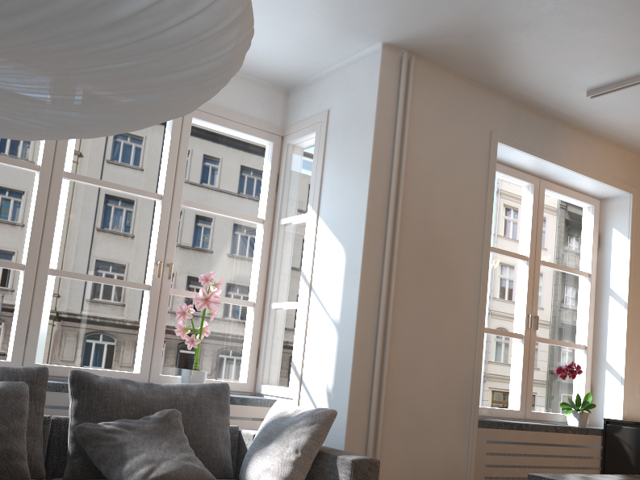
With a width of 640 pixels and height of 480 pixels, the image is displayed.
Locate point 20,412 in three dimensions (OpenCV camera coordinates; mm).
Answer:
(-1217, 701, 2842)

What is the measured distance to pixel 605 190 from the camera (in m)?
5.17

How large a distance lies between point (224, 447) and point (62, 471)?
0.76 metres

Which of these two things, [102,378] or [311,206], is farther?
[311,206]

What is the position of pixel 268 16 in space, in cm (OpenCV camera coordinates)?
(-27, -116, 379)

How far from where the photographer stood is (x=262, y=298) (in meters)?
4.45

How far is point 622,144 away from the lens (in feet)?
16.7

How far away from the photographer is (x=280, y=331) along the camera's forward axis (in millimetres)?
30834

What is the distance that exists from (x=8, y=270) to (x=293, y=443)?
5499 centimetres

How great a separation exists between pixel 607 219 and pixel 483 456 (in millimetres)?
2196

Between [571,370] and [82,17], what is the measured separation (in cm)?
425

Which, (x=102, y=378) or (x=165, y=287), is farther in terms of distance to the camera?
(x=165, y=287)

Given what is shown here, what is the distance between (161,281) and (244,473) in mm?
1392

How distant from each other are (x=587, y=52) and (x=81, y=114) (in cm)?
308

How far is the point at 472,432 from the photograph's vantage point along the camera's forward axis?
405 cm

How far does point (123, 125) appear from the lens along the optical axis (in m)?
1.65

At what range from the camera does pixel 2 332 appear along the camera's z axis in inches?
2045

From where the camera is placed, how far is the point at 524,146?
4.55 meters

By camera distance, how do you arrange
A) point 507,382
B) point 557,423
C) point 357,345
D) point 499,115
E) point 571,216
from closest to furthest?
1. point 357,345
2. point 499,115
3. point 557,423
4. point 507,382
5. point 571,216

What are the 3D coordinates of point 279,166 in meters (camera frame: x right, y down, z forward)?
(-0.26, -0.47, 4.64)

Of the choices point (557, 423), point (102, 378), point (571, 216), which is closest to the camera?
point (102, 378)

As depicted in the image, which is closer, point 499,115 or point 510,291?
point 499,115

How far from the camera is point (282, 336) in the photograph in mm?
30708
